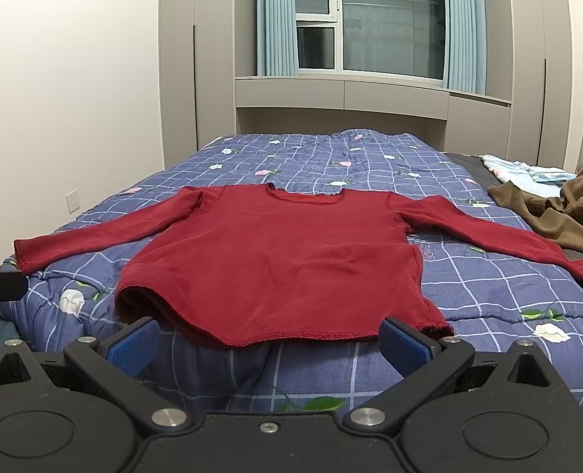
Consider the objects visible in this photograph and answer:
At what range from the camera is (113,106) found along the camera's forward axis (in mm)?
1596

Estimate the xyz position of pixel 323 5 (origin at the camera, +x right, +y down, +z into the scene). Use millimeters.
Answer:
(289, -1851, 2249)

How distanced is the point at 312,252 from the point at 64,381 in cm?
38.9

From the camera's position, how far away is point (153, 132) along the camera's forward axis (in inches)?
81.14

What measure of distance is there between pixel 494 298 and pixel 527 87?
215.2cm

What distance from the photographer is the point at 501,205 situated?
2.282 feet

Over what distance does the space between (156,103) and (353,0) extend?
1.792 m

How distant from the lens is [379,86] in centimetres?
187.8

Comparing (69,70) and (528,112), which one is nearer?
(69,70)

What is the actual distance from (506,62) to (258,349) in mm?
2438

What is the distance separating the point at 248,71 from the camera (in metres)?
2.222

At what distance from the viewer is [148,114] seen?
1.974 meters

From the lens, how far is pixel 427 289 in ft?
1.272

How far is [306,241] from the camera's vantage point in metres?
0.501

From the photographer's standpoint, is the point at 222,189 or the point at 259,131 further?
the point at 259,131

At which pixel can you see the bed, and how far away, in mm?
(491, 288), 377 mm

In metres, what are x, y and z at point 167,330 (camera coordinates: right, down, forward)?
(-0.128, 0.098, 0.324)

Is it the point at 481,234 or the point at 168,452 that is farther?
the point at 481,234
